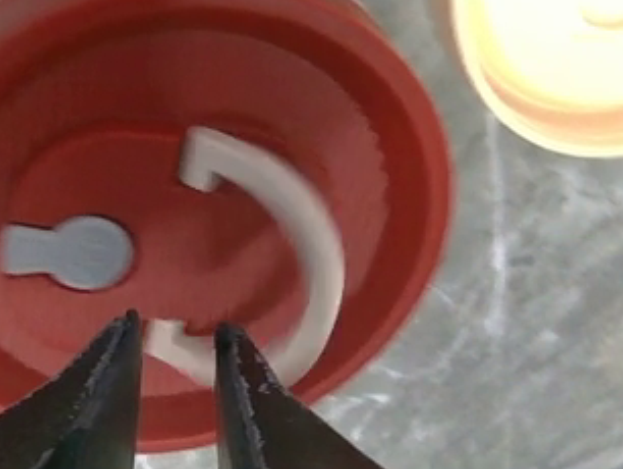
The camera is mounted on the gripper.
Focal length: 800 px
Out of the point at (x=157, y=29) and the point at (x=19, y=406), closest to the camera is the point at (x=19, y=406).
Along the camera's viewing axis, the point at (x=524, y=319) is 11.5 in out.
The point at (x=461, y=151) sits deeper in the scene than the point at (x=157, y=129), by 4.0 in.
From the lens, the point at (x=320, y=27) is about 5.5 in away.
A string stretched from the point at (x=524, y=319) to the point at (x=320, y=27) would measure 7.1 in.
